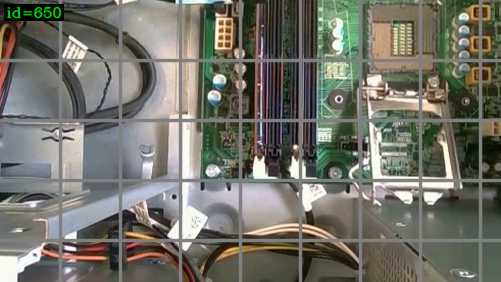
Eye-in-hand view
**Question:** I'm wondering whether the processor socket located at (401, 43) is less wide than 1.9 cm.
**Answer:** No.

